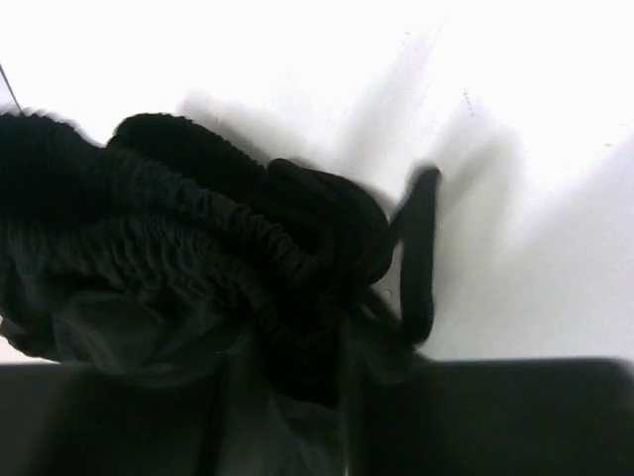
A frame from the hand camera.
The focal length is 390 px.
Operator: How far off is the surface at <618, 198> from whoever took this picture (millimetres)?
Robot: Approximately 89 millimetres.
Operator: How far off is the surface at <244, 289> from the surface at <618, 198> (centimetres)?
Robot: Approximately 9.9 centimetres.
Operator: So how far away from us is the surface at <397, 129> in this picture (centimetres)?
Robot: Approximately 11.1 centimetres.
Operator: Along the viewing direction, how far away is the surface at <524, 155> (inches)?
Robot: Approximately 3.8 inches.
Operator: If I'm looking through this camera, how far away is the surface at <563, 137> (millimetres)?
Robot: Approximately 89 millimetres.
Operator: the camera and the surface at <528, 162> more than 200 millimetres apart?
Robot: No.
